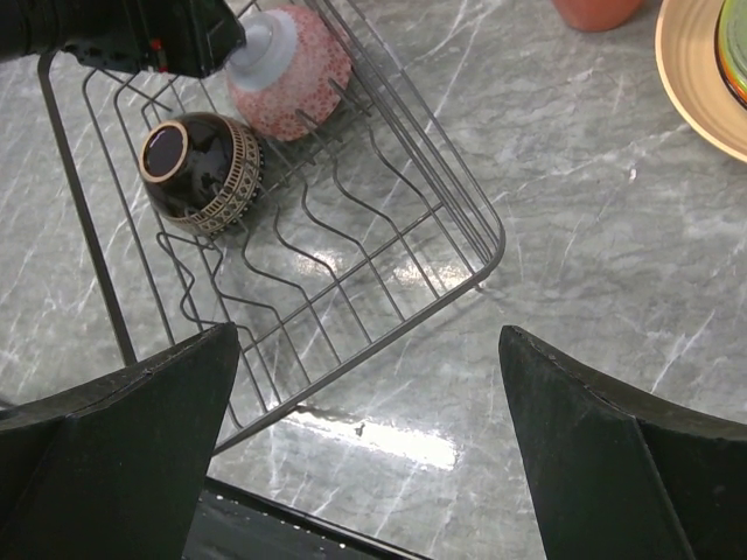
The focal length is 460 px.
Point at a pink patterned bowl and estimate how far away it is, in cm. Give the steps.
Pixel: (288, 61)
Opposite edges: (236, 106), (331, 34)
Span in the image = √((331 - 236)² + (106 - 34)²) = 119 px
Physical span ≈ 9.6 cm
Depth = focal length × physical span / span in the image = 460 × 9.6 / 119 = 37.1 cm
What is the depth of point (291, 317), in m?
0.392
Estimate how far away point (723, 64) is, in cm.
26.6
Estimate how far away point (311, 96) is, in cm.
36.2
